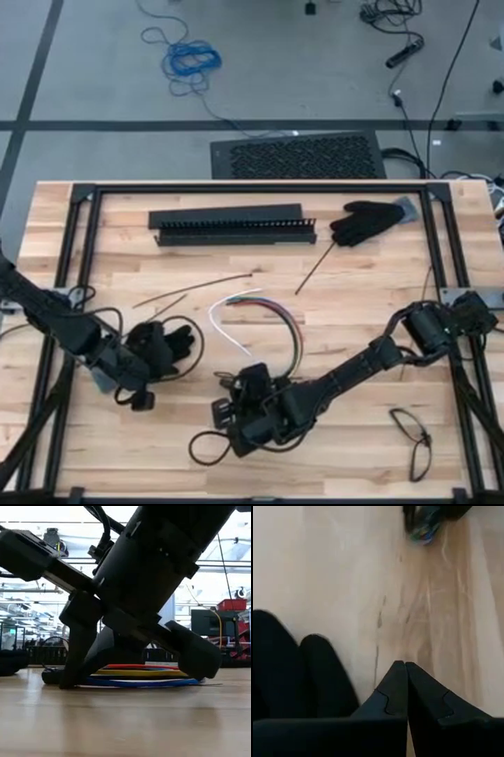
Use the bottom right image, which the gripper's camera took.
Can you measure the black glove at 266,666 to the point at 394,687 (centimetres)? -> I get 6.7 centimetres.
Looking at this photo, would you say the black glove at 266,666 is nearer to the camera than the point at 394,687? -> nope
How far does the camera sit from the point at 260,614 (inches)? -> 4.8 inches from the camera.
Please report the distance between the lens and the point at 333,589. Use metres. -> The point at 333,589 sits about 0.146 metres away.
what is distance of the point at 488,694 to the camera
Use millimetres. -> Roughly 125 millimetres.
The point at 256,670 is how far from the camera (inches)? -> 4.2 inches or so.
